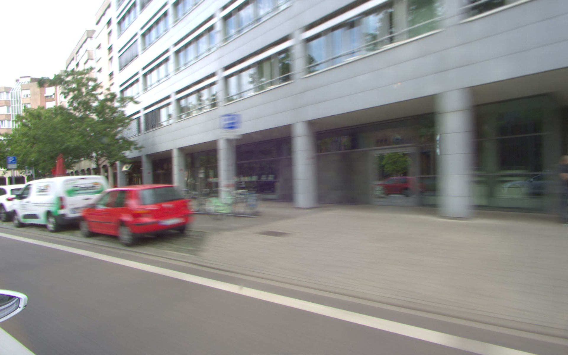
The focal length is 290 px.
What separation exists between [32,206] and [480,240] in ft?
45.7

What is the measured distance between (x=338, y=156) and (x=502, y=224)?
7.60 metres

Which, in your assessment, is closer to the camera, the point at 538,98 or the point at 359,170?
the point at 538,98

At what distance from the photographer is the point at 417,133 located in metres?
11.8

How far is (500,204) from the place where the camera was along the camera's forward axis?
10.0 meters

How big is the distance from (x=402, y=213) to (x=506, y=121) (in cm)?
816

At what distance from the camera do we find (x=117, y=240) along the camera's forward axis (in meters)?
7.95

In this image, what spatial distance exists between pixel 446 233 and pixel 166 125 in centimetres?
2086

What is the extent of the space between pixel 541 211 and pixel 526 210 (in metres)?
0.38

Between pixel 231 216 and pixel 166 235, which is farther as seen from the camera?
pixel 231 216

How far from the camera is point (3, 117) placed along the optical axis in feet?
193

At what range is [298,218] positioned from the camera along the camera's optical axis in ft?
32.9

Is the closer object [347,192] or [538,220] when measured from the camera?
[538,220]

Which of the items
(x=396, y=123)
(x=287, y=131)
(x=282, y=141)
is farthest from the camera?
(x=282, y=141)

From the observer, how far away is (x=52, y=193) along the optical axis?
9846 mm

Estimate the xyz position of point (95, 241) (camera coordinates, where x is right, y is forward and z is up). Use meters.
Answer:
(-5.13, 7.87, -1.52)

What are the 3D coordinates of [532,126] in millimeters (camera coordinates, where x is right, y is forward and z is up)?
(12363, 14479, 2698)

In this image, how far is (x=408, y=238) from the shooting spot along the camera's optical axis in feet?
22.1

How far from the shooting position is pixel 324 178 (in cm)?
1499

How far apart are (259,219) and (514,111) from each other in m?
10.9

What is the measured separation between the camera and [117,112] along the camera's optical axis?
21.0 meters

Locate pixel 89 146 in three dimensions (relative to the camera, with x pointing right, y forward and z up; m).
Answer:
(-12.86, 19.19, 2.33)

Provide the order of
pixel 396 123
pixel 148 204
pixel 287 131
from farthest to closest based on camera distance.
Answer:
pixel 287 131 → pixel 396 123 → pixel 148 204
